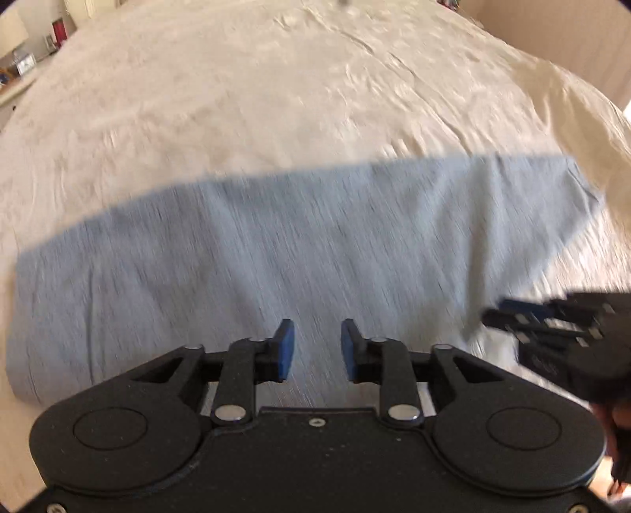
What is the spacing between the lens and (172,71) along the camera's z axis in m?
0.44

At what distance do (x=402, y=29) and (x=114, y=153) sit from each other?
2.929 ft

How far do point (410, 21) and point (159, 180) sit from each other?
103.7 cm

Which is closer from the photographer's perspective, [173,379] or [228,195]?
[173,379]

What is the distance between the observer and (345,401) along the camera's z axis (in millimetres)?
222

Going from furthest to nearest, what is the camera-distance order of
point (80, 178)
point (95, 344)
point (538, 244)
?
1. point (538, 244)
2. point (80, 178)
3. point (95, 344)

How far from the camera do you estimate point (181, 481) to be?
39 millimetres

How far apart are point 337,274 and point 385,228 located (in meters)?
0.08

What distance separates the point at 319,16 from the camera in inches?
26.60

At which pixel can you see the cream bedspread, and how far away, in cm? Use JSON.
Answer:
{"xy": [236, 98], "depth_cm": 39.7}

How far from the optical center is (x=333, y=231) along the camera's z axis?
30.4 centimetres

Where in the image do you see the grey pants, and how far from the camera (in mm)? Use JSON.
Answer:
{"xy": [275, 245], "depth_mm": 285}

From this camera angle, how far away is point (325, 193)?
324 mm

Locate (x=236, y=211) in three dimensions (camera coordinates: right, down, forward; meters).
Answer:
(-0.085, -0.052, 0.292)

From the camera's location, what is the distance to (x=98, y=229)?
261 mm

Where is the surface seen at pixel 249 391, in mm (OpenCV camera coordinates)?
(-19, 34, 71)

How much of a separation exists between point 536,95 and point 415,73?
0.39 meters

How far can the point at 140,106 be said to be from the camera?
37.4 cm
